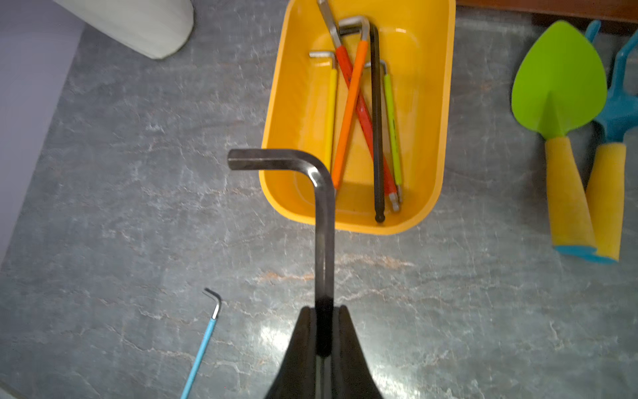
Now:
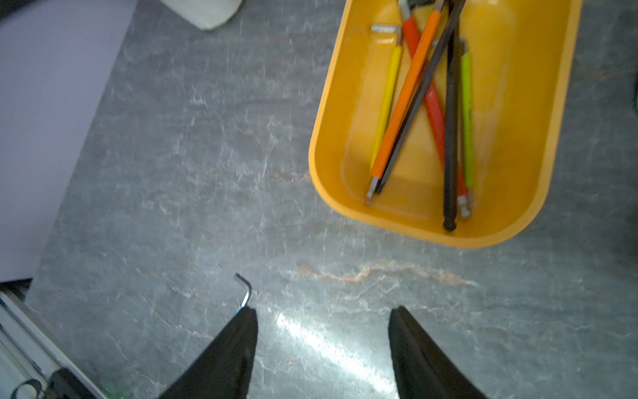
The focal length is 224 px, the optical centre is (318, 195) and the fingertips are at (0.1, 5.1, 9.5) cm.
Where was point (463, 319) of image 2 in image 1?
[405, 295]
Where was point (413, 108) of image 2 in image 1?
[352, 122]
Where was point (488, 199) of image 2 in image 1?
[413, 192]
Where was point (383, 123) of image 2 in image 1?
[330, 135]
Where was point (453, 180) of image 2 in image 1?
[381, 178]
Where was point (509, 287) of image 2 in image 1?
[437, 262]
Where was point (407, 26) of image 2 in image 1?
[339, 52]
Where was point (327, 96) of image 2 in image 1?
[271, 115]
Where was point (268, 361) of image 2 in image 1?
[242, 365]
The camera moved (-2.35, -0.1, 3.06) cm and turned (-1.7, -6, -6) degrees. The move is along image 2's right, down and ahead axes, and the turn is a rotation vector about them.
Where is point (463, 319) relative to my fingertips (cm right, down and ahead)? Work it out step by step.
Match in image 1: (405, 295)
Lens distortion: small
Corrected for the turn = (405, 295) rotated by (1.7, 6, 6) degrees = (421, 301)
Parallax in x = 421 - 463 = -42 px
Pixels from centre = 421 - 318 = 103 px
Depth = (focal length * move right - pixels from centre * move ahead) / parallax = (224 * (-2.35) - 103 * 3.06) / (-42) = (-526.4 - 315.18) / (-42) = -841.58 / (-42) = 20.0 cm
Right of the camera ~ 13.0 cm
Down from the camera ~ 10.3 cm
Offset = (right, down, depth) - fingertips = (13.0, 10.3, 20.0) - (0.1, 5.1, 9.5) = (12.9, 5.2, 10.5) cm
Would closing now pinch that exact spot? no
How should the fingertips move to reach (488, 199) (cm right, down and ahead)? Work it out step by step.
Match in image 1: (413, 192)
Lens distortion: small
Corrected for the turn = (413, 192) rotated by (1.7, 6, 6) degrees = (442, 197)
Parallax in x = 442 - 488 = -46 px
Pixels from centre = 442 - 318 = 124 px
Depth = (focal length * move right - pixels from centre * move ahead) / parallax = (224 * (-2.35) - 124 * 3.06) / (-46) = (-526.4 - 379.44) / (-46) = -905.84 / (-46) = 19.7 cm
Right of the camera = (x - centre x) * depth / focal length = (488 - 318) * 19.7 / 224 = 15.0 cm
Down from the camera = (y - centre y) * depth / focal length = (199 - 195) * 19.7 / 224 = 0.4 cm
Offset = (right, down, depth) - fingertips = (15.0, 0.4, 19.7) - (0.1, 5.1, 9.5) = (14.9, -4.7, 10.2) cm
Would closing now pinch that exact spot? no
